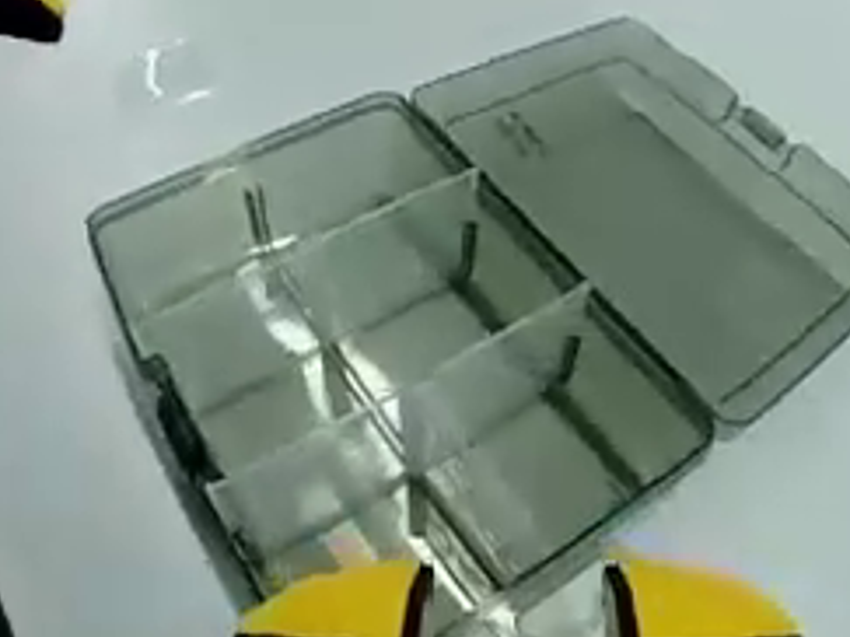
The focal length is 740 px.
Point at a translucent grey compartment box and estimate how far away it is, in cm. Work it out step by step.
Position in the image: (438, 327)
Opposite edges: (279, 133), (659, 481)
Size in the image = sqrt((659 - 279)^2 + (481 - 133)^2) = 515 px
Physical size ≈ 16.5 cm
Distance from the camera = focal length * physical size / size in the image = 740 * 16.5 / 515 = 23.7 cm
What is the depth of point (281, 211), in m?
0.256
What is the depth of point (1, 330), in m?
0.229
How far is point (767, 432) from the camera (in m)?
0.230
